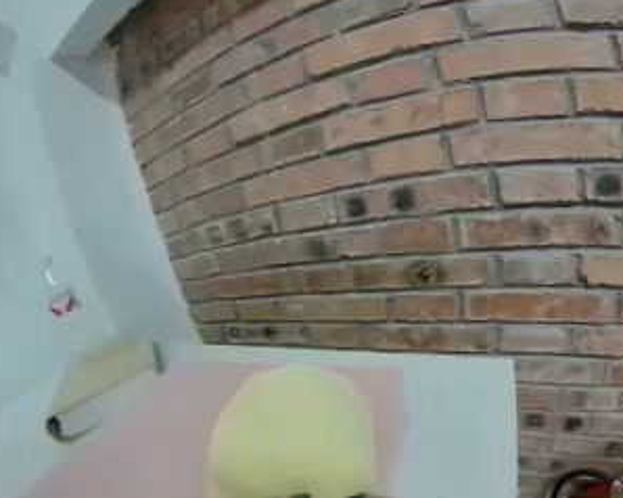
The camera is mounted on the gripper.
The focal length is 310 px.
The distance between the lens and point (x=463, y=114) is 41.7 centimeters.
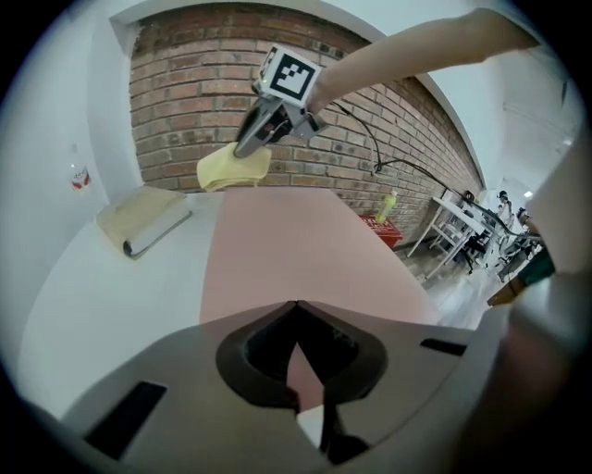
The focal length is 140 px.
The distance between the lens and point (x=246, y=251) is 14.6 centimeters.
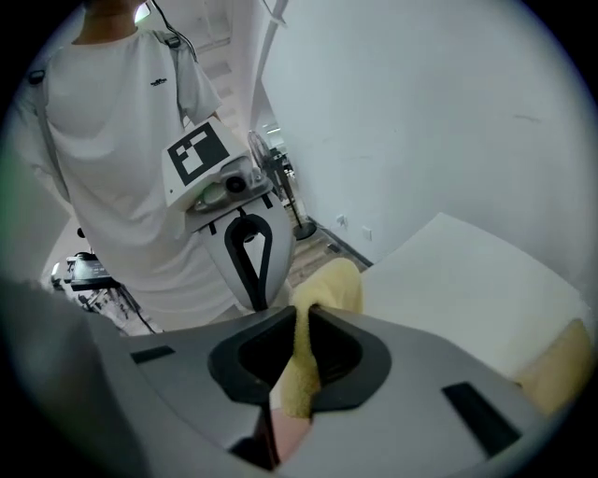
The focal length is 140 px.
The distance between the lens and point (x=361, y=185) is 81.3 centimeters.
